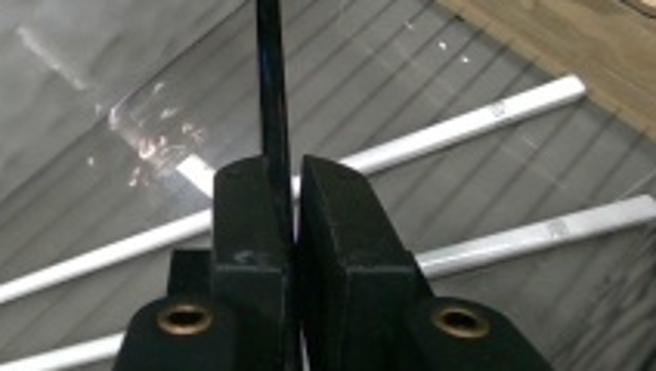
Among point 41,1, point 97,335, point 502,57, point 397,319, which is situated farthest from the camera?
point 502,57

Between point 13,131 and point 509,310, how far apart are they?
150mm

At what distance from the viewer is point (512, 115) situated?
0.726 feet

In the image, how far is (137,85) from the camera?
219 mm

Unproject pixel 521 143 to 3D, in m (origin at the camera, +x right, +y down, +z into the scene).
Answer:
(0.060, -0.013, 0.224)

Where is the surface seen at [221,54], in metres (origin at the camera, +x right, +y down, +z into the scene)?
(-0.037, -0.046, 0.230)

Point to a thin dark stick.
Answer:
(270,23)

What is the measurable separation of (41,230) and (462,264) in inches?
4.94

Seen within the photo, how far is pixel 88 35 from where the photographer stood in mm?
182

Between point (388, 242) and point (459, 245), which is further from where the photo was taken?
point (459, 245)

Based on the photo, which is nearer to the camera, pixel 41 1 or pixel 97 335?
pixel 41 1

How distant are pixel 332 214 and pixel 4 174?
0.478 feet

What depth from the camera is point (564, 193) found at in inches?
8.56

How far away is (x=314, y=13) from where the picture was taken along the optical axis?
0.241 meters

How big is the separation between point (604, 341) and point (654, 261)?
3.2 centimetres

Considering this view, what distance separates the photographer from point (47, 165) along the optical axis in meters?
0.205

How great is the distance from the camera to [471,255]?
0.665 feet

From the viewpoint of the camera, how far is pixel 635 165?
0.224 meters
